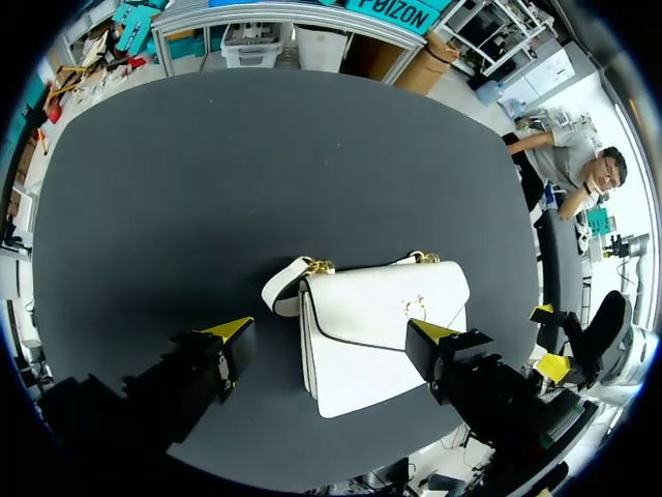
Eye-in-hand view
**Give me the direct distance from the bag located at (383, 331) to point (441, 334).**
0.101m

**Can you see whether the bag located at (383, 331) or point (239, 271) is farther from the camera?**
point (239, 271)

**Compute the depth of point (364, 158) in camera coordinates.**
0.282m

